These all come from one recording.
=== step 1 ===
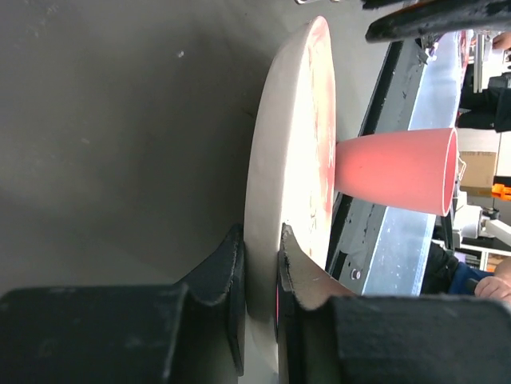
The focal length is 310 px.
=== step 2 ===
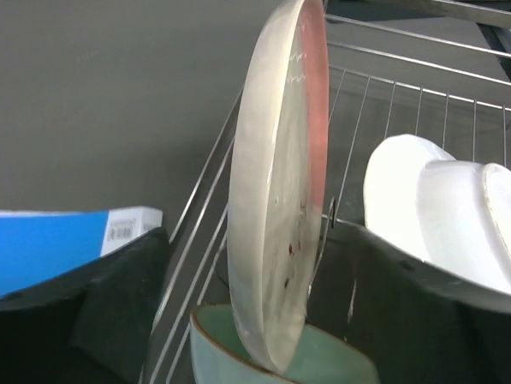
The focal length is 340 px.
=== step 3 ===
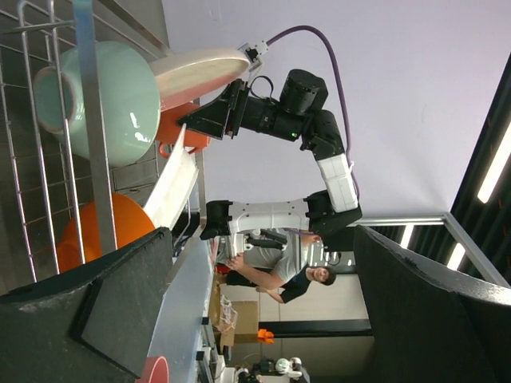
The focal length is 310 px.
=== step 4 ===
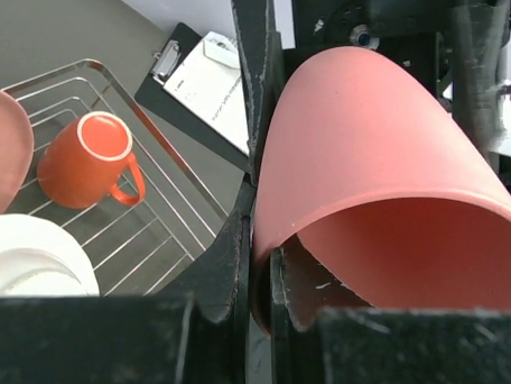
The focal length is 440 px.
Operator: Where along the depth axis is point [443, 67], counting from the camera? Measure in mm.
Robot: Around 213 mm.
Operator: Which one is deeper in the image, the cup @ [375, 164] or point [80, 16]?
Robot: Point [80, 16] is further.
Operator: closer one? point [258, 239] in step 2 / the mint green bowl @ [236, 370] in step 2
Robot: It looks like point [258, 239] in step 2 is nearer.
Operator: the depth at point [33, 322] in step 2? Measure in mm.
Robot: It's roughly 62 mm from the lens.
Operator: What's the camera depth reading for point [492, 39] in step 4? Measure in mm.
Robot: I'd say 167 mm.
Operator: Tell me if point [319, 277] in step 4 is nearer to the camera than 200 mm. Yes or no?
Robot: Yes
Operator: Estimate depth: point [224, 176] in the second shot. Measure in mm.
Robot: Roughly 351 mm.
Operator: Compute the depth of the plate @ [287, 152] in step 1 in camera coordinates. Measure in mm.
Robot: About 107 mm from the camera.
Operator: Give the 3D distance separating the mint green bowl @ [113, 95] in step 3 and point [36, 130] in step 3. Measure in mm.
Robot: Somewhere around 66 mm.
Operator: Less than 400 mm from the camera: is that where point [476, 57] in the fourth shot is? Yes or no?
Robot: Yes
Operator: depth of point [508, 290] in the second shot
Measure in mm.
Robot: It's about 156 mm away.
